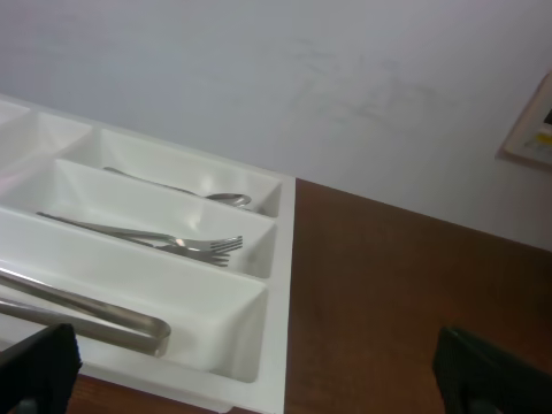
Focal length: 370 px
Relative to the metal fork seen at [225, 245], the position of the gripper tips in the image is lower.
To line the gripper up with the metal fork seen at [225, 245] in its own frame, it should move 0.029 m left and 0.130 m down.
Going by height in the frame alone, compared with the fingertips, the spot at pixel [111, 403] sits lower.
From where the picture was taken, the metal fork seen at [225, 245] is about 0.392 m away.
